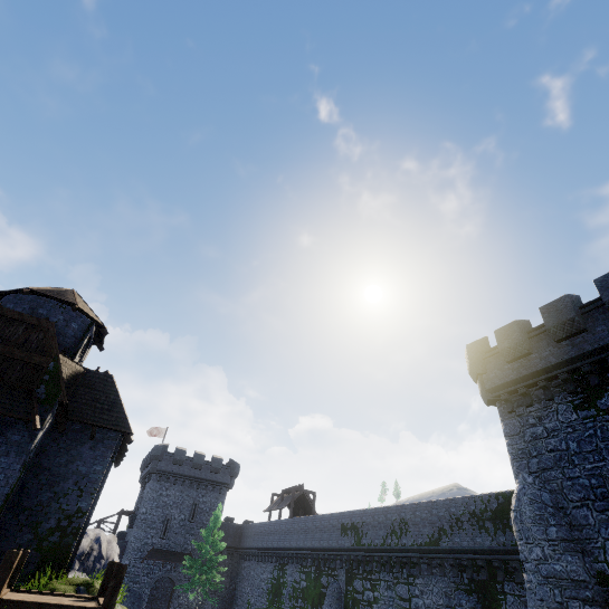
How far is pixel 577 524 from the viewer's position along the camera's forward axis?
46.5 ft

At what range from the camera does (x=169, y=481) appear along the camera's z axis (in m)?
46.3

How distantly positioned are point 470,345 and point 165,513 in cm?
4238

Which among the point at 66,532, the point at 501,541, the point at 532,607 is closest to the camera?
the point at 532,607

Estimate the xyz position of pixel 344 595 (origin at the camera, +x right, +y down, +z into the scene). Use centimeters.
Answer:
(307, 2223, 2861)

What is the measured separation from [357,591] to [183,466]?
91.5ft

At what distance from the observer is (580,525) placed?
1407 cm

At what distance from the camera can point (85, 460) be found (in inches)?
664

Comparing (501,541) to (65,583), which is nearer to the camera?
(65,583)

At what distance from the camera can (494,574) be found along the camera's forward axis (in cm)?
1931

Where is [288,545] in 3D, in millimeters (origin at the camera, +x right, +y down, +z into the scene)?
(-1617, 24320, 37417)

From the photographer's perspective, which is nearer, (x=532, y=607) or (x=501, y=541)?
(x=532, y=607)

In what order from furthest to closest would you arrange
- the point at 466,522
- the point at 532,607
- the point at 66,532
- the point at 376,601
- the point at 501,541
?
the point at 376,601 > the point at 466,522 > the point at 501,541 > the point at 66,532 > the point at 532,607

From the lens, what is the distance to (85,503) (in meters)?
16.2

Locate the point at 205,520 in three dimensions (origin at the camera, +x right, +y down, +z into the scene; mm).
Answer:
(-12537, 26950, 46180)

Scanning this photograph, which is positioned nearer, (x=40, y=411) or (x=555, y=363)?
(x=40, y=411)

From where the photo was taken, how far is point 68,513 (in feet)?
51.7

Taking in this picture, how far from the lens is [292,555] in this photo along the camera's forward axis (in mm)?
36758

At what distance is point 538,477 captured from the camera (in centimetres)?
1596

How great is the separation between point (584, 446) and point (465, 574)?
11260 millimetres

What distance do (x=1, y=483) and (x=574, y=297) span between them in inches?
966

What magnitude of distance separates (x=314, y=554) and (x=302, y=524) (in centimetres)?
358

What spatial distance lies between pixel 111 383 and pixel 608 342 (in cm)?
2377
